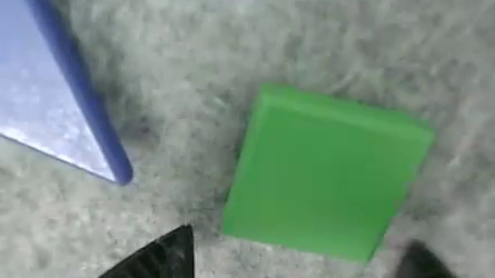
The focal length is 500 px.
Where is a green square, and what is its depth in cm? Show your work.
Position in the image: (328, 166)
Opposite edges: (240, 157), (405, 194)
Apparent size = sqrt((405 - 240)**2 + (194 - 157)**2) = 169 px
True size ~ 3.5 cm
Depth = focal length * true size / apparent size = 500 * 3.5 / 169 = 10.4 cm
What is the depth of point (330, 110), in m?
0.097
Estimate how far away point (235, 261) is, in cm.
12.4
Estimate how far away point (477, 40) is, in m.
0.100
